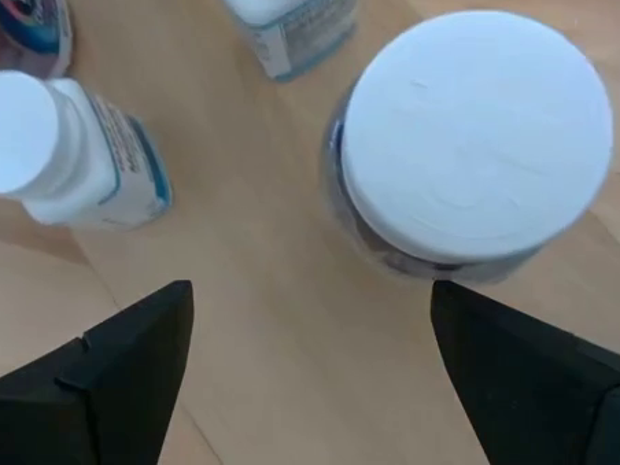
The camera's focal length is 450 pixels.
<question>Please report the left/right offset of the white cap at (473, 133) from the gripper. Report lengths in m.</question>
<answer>right: 0.027</answer>
